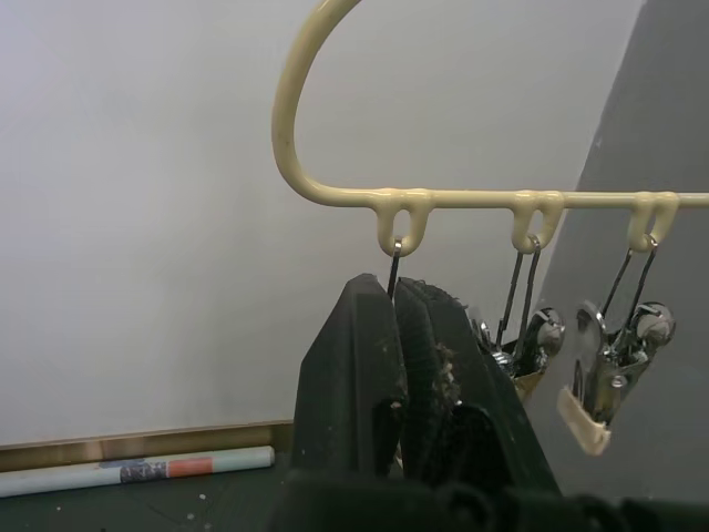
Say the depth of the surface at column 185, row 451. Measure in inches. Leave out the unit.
38

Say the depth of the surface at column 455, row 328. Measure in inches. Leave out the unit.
3

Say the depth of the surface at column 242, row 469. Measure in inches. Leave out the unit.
38

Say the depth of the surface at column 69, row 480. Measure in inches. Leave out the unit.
36

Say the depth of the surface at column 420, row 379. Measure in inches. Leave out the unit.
3

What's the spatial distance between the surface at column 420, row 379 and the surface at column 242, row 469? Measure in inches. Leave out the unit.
41

